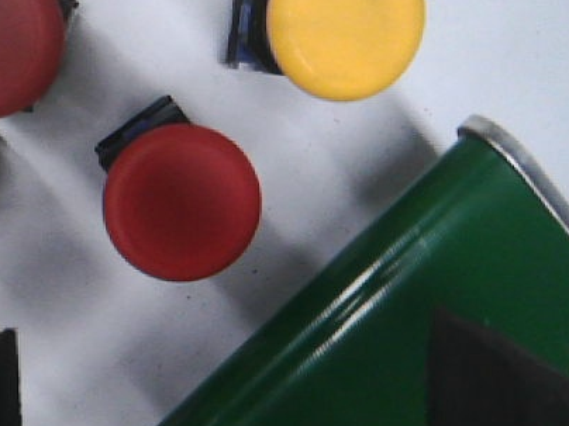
### What's the camera's distance to the smaller glossy red button at (182, 203)? Round it.
16 centimetres.

### How far from the camera would you say pixel (259, 229) is? Round it.
25 centimetres.

### Estimate the camera's range to pixel (159, 248). Round it.
16 centimetres.

